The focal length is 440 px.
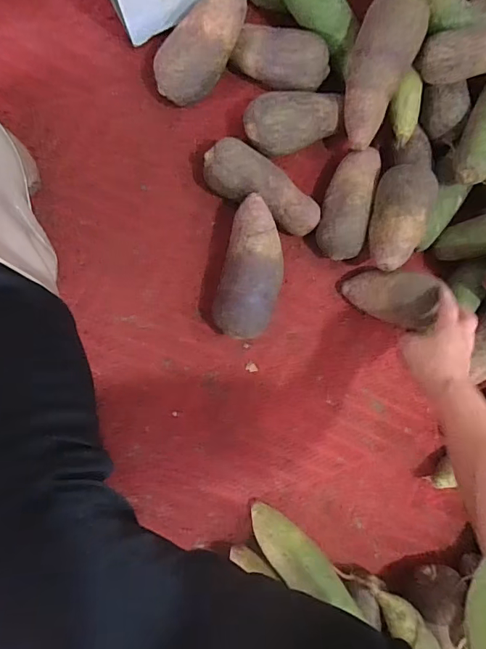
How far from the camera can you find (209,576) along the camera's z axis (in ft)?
1.050

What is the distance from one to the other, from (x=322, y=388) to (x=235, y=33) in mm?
467

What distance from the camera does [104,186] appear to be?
1.904 feet

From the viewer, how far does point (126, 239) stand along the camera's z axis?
58.6 centimetres

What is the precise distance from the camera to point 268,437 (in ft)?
2.018

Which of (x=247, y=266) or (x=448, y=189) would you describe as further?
(x=448, y=189)

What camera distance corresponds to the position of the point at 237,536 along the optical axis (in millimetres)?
596

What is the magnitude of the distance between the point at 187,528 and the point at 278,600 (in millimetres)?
293

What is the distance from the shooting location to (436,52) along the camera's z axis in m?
0.543

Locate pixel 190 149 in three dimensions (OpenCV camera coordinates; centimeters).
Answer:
(-7.2, -23.9, 60.2)

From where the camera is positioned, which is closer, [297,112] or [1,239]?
[1,239]

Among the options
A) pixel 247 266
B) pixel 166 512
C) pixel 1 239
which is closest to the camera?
pixel 1 239

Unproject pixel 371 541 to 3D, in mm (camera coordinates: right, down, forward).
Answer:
(185, 312, 634)

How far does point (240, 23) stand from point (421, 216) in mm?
323

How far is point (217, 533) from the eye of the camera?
59.6 centimetres

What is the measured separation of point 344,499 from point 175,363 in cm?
31.0

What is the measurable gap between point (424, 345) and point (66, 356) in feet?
1.186

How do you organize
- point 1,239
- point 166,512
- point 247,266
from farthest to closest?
1. point 166,512
2. point 247,266
3. point 1,239

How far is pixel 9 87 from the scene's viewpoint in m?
0.558

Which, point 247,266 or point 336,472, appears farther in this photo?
point 336,472

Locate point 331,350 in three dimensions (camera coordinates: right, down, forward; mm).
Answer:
(127, 38, 629)

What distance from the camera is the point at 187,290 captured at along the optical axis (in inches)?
23.70

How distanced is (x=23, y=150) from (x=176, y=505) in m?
0.487
